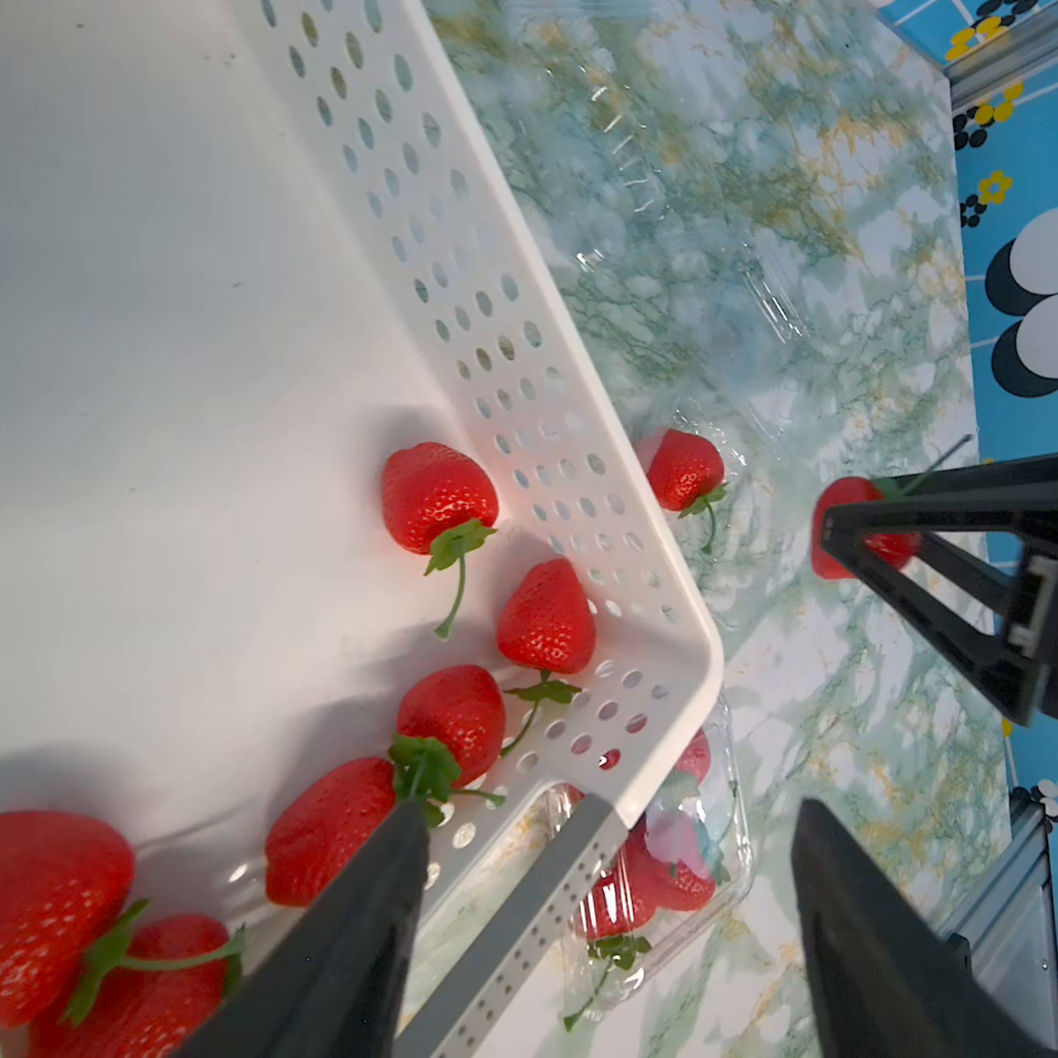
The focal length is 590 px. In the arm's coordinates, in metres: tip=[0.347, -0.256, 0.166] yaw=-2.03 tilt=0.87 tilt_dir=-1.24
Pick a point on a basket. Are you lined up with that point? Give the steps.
Basket: pixel (456, 274)
Going straight down, the gripper lands at: (327, 687)
Error right in the image ≈ 0.023 m
Error up in the image ≈ 0.132 m
Image right, in the arm's axes = (cos(yaw), sin(yaw)) = (cos(-2.03), sin(-2.03)) = (-0.443, -0.896)
Image up, in the arm's axes = (-sin(yaw), cos(yaw)) = (0.896, -0.443)
Move = error right × image right + error up × image up = 0.023 × (-0.443, -0.896) + 0.132 × (0.896, -0.443) = (0.108, -0.079) m
Goal = tip + move = (0.347, -0.256) + (0.108, -0.079) = (0.455, -0.335) m
Length of the move = √(0.108² + (-0.079)²) = 0.134 m
Lined up (within 0.02 m)? 0.134 ≥ 0.02, so no
